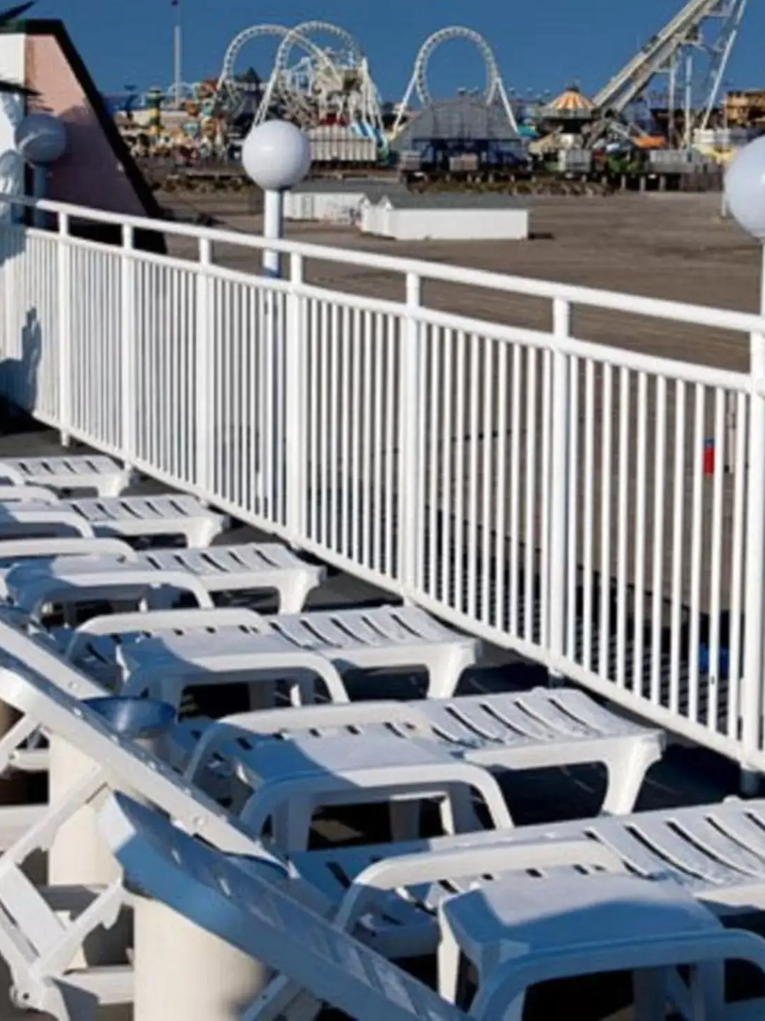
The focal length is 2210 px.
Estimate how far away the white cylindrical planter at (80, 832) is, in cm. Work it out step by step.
Edge pixels: (110, 696), (103, 885)
Real size: about 30.4 cm
Size in pixels = sqrt((110 - 103)^2 + (885 - 696)^2) = 189 px
Distance = focal length * real size / size in pixels = 2210 * 30.4 / 189 = 355.5 cm
